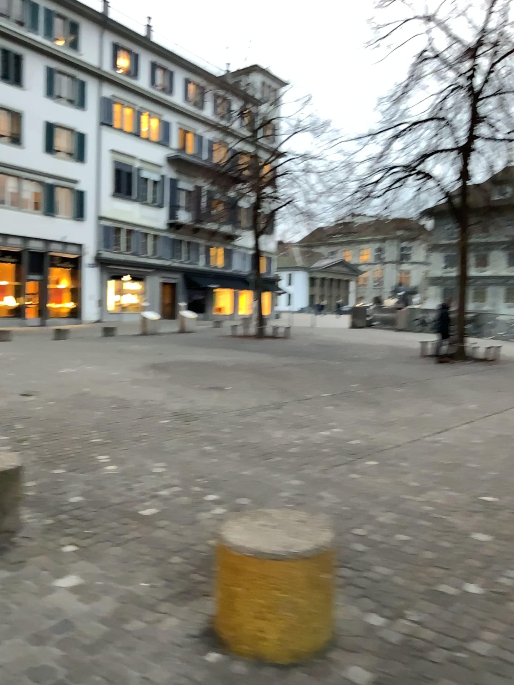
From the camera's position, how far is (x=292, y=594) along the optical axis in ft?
6.74

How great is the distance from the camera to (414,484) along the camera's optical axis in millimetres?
4348

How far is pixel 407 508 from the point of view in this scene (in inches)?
151

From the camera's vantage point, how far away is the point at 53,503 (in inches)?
145

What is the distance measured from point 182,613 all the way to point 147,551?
2.12 feet

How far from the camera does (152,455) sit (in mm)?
4879

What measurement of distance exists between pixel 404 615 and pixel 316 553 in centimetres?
71

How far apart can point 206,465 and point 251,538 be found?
7.77 ft

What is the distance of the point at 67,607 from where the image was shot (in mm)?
2504

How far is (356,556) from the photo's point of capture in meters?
3.10

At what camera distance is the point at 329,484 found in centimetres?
429

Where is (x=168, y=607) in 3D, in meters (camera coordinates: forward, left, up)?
(2.52, 0.38, -1.20)

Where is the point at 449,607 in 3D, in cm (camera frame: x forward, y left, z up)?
(258, -87, -123)

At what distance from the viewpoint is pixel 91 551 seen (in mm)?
3047

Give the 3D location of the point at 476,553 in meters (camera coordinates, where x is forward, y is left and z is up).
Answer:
(3.16, -1.22, -1.21)
